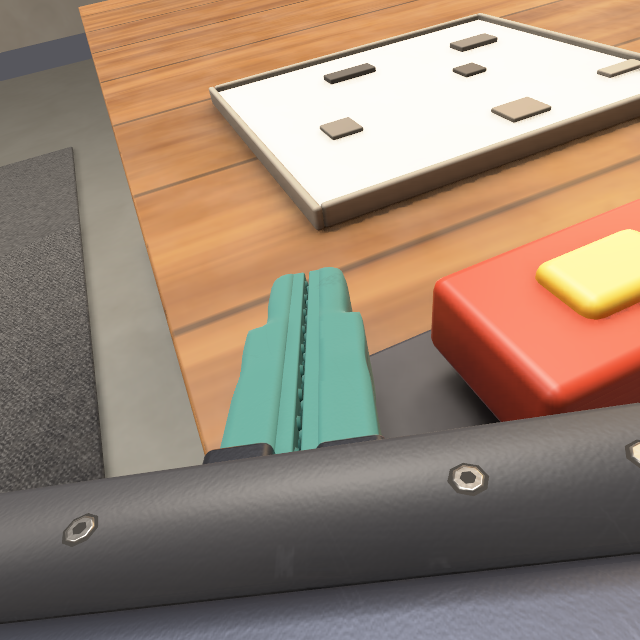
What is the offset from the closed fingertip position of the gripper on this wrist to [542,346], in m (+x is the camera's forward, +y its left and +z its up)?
(-0.039, -0.055, -0.013)

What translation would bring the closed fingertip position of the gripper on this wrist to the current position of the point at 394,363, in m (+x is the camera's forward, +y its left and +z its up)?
(0.014, -0.028, -0.022)

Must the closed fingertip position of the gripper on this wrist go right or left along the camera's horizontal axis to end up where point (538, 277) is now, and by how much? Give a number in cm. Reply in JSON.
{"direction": "right", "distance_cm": 6.1}

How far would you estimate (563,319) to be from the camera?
4.66 inches

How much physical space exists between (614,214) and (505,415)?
7.4 cm

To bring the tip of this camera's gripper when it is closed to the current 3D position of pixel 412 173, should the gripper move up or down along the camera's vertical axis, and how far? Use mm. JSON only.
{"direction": "up", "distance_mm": 70}

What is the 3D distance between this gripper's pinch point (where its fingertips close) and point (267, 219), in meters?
0.12

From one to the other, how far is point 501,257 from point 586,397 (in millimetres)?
48

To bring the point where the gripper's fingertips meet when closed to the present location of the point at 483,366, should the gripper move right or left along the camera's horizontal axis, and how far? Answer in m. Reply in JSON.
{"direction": "right", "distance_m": 0.045}

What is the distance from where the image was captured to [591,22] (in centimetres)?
43.2

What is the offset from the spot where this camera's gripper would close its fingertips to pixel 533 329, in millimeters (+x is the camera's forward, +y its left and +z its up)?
(-35, -55, -9)

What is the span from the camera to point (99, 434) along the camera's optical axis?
1.21m

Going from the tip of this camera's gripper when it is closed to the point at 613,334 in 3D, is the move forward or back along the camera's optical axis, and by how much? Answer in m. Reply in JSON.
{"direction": "back", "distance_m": 0.040}

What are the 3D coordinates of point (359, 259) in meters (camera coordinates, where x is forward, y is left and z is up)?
(0.228, -0.019, 0.029)

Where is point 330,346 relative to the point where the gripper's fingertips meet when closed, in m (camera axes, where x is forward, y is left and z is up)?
(-0.044, -0.005, -0.013)

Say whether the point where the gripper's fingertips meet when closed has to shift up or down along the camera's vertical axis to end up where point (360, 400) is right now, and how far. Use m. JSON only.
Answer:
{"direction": "down", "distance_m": 0.022}

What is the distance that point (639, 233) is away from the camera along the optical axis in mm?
131

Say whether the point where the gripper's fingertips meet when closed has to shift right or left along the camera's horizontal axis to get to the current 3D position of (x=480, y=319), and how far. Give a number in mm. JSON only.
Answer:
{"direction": "right", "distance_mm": 43}

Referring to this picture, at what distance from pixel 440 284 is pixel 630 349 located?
0.05 meters

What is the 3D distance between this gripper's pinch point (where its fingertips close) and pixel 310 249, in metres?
0.09
